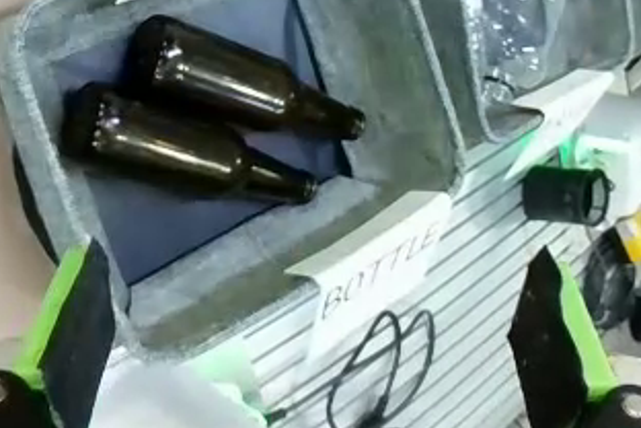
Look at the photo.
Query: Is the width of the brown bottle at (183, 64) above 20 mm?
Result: Yes
